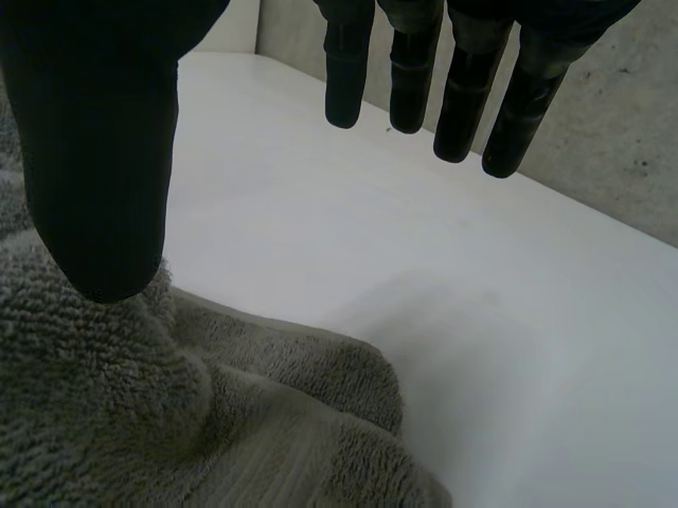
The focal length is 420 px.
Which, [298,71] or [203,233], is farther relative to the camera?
[298,71]

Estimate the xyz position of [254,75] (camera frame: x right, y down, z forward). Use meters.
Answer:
(-0.146, -0.318, 0.754)

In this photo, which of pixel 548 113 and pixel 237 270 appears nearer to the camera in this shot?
pixel 237 270

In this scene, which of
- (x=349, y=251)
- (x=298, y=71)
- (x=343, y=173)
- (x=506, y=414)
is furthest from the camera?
(x=298, y=71)

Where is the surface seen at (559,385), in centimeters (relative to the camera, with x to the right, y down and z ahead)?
(14.9, 9.0, 27.4)

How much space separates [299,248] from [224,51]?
714 mm

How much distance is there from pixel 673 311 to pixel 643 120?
25.8 cm

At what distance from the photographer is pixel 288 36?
2.851 feet

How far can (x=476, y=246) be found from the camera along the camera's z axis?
401 mm

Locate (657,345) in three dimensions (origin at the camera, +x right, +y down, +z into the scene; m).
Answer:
(0.265, 0.078, 0.340)

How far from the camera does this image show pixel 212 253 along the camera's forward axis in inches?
11.71

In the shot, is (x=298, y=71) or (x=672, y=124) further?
(x=298, y=71)

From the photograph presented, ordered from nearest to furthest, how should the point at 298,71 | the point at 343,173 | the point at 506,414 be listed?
the point at 506,414 < the point at 343,173 < the point at 298,71

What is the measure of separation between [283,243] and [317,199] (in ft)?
0.29

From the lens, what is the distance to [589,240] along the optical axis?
477 millimetres

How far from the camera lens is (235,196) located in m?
0.37

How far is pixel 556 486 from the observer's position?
21.4cm

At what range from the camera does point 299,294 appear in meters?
0.28

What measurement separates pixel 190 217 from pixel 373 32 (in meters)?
0.57

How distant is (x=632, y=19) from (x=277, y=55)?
654 mm

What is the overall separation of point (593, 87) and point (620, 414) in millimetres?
442

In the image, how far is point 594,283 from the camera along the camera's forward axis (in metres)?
0.40

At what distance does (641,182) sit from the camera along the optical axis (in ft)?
1.74
